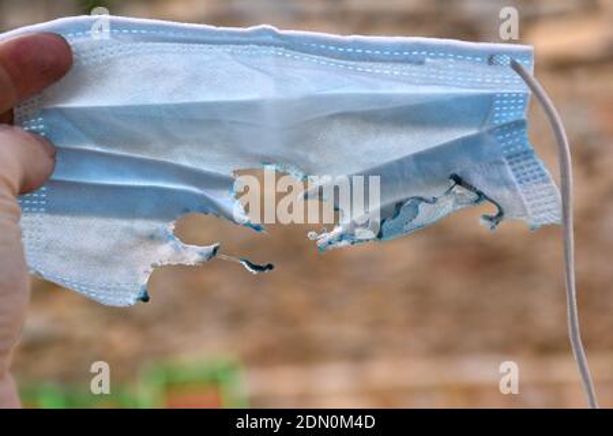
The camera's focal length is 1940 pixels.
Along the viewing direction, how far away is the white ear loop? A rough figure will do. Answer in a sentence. It's roughly 636 mm from the lens.
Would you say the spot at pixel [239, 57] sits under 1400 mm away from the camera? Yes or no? Yes.
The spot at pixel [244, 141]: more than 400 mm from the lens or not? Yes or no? Yes.
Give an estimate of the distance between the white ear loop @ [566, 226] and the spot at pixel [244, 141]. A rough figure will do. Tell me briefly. Best guess: 114 mm.
